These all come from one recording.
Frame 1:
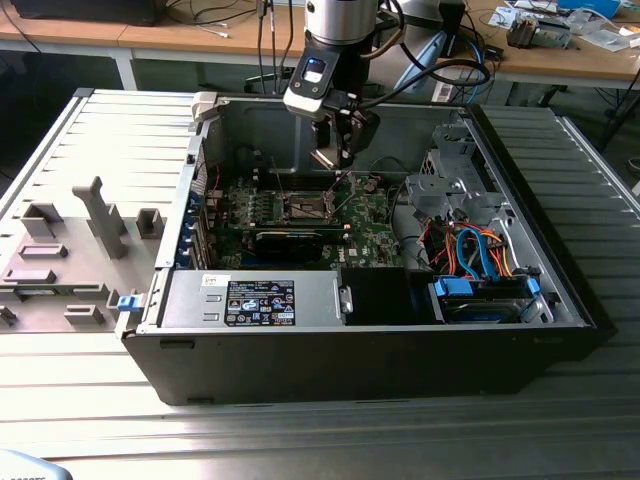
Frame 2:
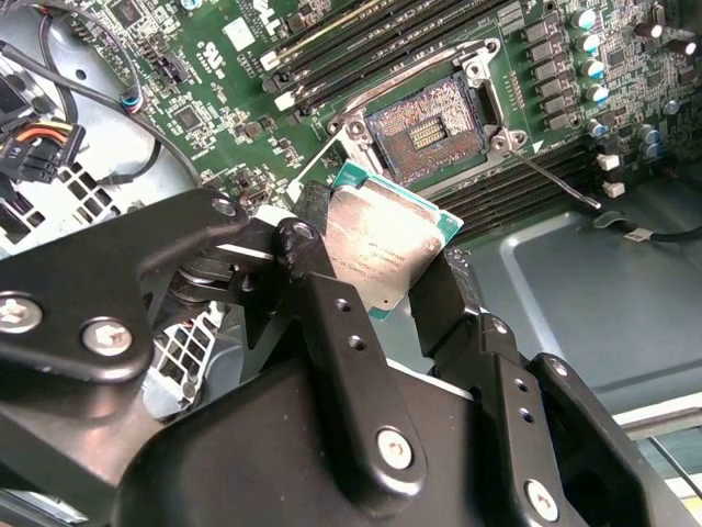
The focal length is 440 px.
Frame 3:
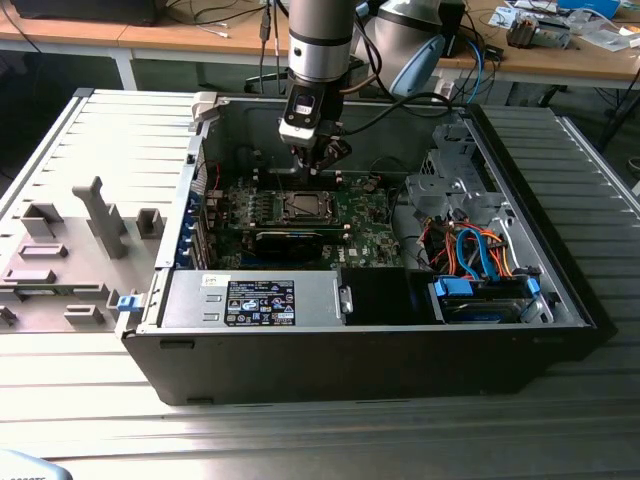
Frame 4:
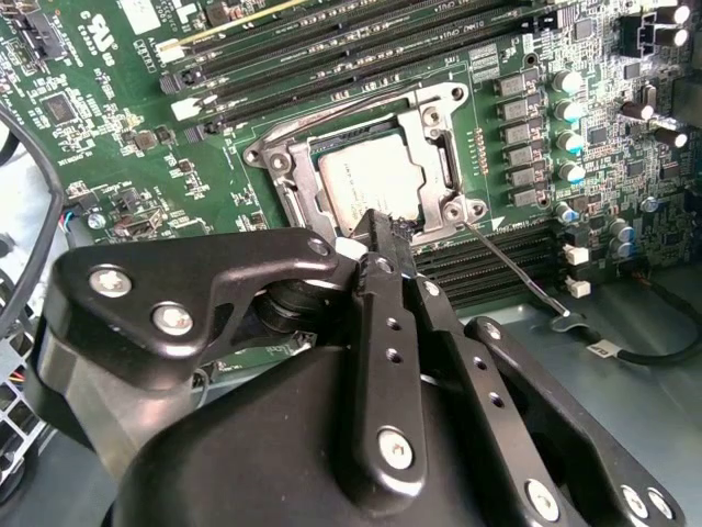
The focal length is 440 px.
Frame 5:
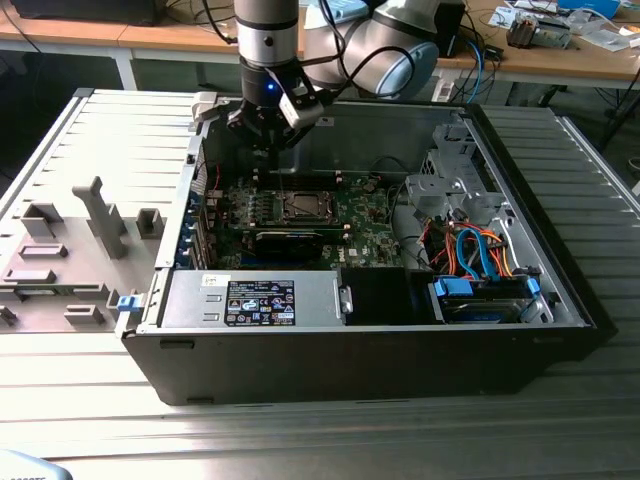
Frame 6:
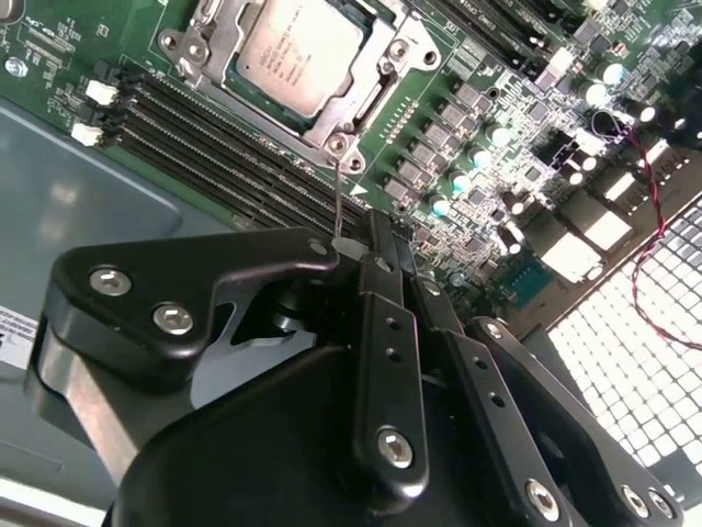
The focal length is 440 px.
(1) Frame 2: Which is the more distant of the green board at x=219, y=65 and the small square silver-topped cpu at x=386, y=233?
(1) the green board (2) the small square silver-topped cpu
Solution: (1) the green board
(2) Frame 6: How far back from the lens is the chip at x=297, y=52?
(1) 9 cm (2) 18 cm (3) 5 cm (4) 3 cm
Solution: (2) 18 cm
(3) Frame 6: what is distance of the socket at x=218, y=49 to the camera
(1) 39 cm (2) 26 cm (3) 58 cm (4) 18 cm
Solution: (4) 18 cm
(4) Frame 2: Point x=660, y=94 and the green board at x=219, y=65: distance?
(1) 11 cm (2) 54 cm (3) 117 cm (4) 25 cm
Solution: (4) 25 cm
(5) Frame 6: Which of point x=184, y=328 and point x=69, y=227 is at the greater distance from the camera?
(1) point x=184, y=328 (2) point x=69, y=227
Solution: (2) point x=69, y=227
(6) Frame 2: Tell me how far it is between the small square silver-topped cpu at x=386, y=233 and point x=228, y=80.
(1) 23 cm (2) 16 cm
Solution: (2) 16 cm
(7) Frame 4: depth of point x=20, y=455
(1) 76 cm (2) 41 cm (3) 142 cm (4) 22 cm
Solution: (4) 22 cm
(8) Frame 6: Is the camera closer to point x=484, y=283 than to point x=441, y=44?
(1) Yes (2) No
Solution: (2) No
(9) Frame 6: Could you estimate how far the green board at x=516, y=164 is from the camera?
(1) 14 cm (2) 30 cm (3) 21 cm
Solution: (3) 21 cm
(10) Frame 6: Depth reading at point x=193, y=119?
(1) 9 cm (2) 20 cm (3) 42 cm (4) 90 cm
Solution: (2) 20 cm
